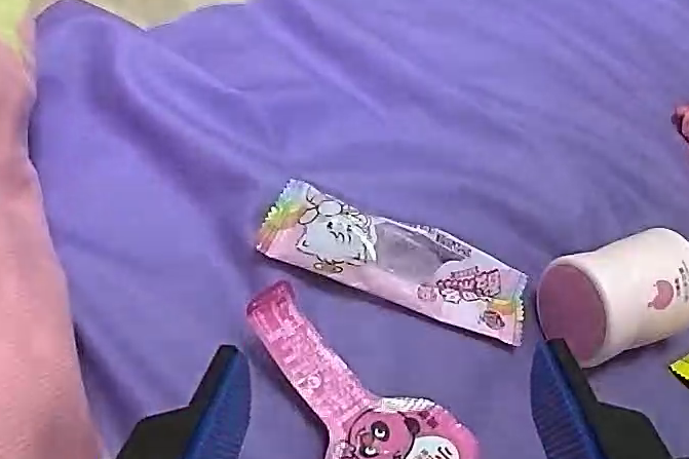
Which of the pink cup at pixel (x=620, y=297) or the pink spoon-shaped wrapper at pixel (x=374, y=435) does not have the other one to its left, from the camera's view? The pink spoon-shaped wrapper
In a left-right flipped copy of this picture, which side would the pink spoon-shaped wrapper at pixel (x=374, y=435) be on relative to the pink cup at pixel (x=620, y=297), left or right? Right
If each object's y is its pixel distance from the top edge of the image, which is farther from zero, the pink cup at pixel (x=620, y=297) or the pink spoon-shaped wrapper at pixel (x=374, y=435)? The pink spoon-shaped wrapper
